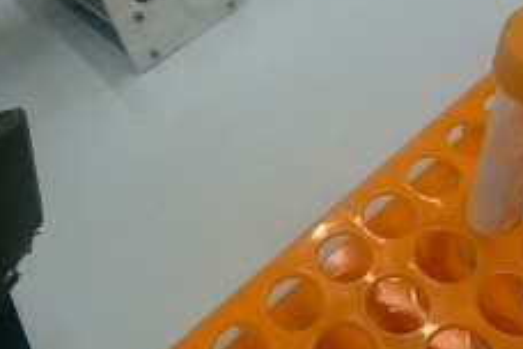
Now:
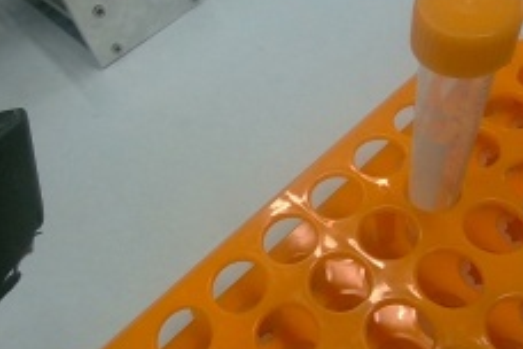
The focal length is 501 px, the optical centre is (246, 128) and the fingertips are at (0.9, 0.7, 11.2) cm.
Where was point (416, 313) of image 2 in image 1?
[471, 338]
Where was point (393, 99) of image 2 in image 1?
[446, 117]
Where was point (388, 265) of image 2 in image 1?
[447, 288]
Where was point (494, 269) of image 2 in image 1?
out of view
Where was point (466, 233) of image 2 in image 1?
out of view
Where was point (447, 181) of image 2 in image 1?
[511, 205]
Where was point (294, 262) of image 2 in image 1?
[349, 282]
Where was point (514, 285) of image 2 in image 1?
out of view
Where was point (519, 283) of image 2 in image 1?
out of view
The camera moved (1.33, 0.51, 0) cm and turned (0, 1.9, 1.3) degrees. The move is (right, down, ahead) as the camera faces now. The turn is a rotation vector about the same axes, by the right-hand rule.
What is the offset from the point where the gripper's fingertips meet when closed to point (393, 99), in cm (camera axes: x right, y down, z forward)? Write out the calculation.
In image 1: (446, 117)
Lens distortion: small
With the camera's turn undone = (446, 117) rotated by (0, -1.9, -1.3) degrees = (427, 113)
Disparity in x = 427 − 393 = 34 px
Pixels from centre = 427 − 246 = 181 px
Depth = (focal length × move right − pixels from centre × move ahead) ÷ disparity = (501 × 1.33 − 181 × 0) ÷ 34 = (666.33 − 0) ÷ 34 = 666.33 ÷ 34 = 19.6 cm
Right of the camera = (x − centre x) × depth ÷ focal length = (393 − 246) × 19.6 ÷ 501 = 5.8 cm
Down from the camera = (y − centre y) × depth ÷ focal length = (99 − 128) × 19.6 ÷ 501 = -1.1 cm
From the fingertips = (right, down, depth) − fingertips = (5.8, -1.1, 19.6) − (0.9, 0.7, 11.2) = (4.9, -1.8, 8.4) cm
Would closing now pinch that exact spot? no
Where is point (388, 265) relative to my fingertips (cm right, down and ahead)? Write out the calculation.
In image 1: (447, 288)
Lens distortion: small
With the camera's turn undone = (447, 288) rotated by (0, -1.9, -1.3) degrees = (431, 282)
Disparity in x = 431 − 388 = 43 px
Pixels from centre = 431 − 246 = 185 px
Depth = (focal length × move right − pixels from centre × move ahead) ÷ disparity = (501 × 1.33 − 185 × 0) ÷ 43 = (666.33 − 0) ÷ 43 = 666.33 ÷ 43 = 15.5 cm
Right of the camera = (x − centre x) × depth ÷ focal length = (388 − 246) × 15.5 ÷ 501 = 4.4 cm
Down from the camera = (y − centre y) × depth ÷ focal length = (265 − 128) × 15.5 ÷ 501 = 4.2 cm
From the fingertips = (right, down, depth) − fingertips = (4.4, 4.2, 15.5) − (0.9, 0.7, 11.2) = (3.5, 3.5, 4.3) cm
Would closing now pinch that exact spot? no
